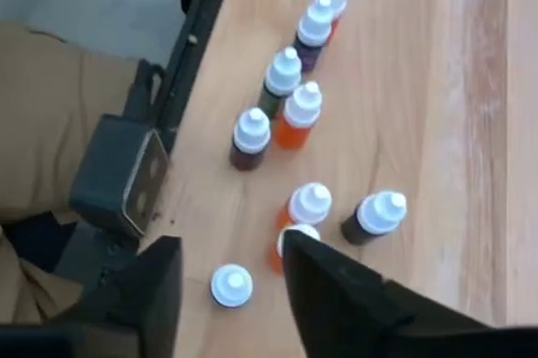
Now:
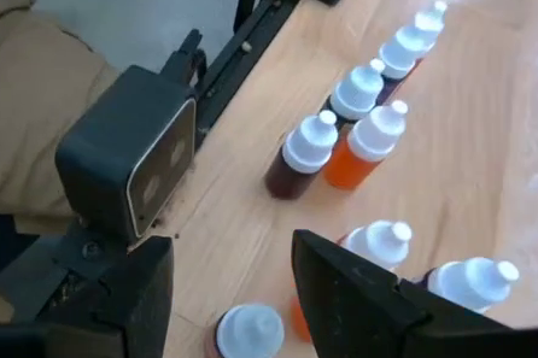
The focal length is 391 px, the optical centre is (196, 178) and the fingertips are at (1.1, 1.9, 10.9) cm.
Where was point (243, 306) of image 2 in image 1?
[226, 267]
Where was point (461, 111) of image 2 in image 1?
[386, 48]
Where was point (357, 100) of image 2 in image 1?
[284, 82]
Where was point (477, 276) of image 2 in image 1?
[382, 207]
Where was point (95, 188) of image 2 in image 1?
[103, 216]
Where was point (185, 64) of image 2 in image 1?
[142, 95]
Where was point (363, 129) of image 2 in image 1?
[292, 107]
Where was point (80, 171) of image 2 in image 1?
[90, 208]
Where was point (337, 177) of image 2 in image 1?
[284, 142]
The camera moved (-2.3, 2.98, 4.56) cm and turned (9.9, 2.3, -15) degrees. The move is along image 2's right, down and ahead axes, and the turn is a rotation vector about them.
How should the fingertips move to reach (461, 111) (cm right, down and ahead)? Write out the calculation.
In image 1: (386, 48)
Lens distortion: small
Without the rotation = (386, 48) rotated by (-9.9, -2.3, 15) degrees = (379, 169)
Parallax in x = 379 − 461 = -82 px
Pixels from centre = 379 − 196 = 183 px
Depth = (focal length × move right − pixels from centre × move ahead) / parallax = (391 × (-2.3) − 183 × 4.56) / (-82) = (-899.3 − 834.48) / (-82) = -1733.78 / (-82) = 21.1 cm
Right of the camera ≈ 14.5 cm
Down from the camera ≈ -3.7 cm
From the fingertips = (right, down, depth) − fingertips = (14.5, -3.7, 21.1) − (1.1, 1.9, 10.9) = (13.4, -5.6, 10.2) cm
Between the fingers? no
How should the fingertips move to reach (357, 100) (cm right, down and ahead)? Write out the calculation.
In image 1: (284, 82)
Lens distortion: small
Without the rotation = (284, 82) rotated by (-9.9, -2.3, 15) degrees = (279, 174)
Parallax in x = 279 − 357 = -78 px
Pixels from centre = 279 − 196 = 83 px
Depth = (focal length × move right − pixels from centre × move ahead) / parallax = (391 × (-2.3) − 83 × 4.56) / (-78) = (-899.3 − 378.48) / (-78) = -1277.78 / (-78) = 16.4 cm
Right of the camera = (x − centre x) × depth / focal length = (357 − 196) × 16.4 / 391 = 6.8 cm
Down from the camera = (y − centre y) × depth / focal length = (100 − 178) × 16.4 / 391 = -3.3 cm
From the fingertips = (right, down, depth) − fingertips = (6.8, -3.3, 16.4) − (1.1, 1.9, 10.9) = (5.7, -5.2, 5.5) cm
Between the fingers? no
